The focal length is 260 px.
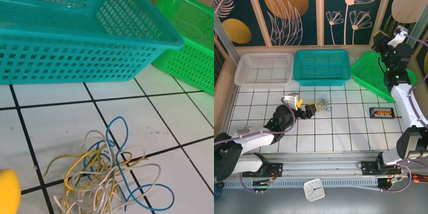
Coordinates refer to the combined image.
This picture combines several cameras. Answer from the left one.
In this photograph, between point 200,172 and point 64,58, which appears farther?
point 200,172

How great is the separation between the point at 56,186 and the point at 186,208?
15.1 centimetres

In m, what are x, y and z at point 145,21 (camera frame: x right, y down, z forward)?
(0.065, -0.143, 0.416)

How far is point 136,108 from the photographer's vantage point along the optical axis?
388mm

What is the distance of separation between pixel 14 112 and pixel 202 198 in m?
0.248

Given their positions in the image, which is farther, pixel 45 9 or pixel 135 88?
pixel 45 9

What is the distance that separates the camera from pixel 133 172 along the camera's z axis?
30.8cm

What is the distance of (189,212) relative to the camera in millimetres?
296

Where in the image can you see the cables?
(105,182)

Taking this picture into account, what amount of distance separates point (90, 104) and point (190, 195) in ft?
0.571

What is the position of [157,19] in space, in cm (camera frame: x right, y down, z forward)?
(8.1, -14.1, 39.8)

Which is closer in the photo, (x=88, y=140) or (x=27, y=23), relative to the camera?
(x=88, y=140)

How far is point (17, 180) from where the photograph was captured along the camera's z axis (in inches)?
4.02

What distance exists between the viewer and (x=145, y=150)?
1.106 feet

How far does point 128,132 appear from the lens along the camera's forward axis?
13.75 inches

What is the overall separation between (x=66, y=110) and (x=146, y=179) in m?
0.130

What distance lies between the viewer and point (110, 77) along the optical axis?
0.388 meters

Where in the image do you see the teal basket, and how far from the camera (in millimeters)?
[32,16], 444 millimeters

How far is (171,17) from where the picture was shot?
61.5cm
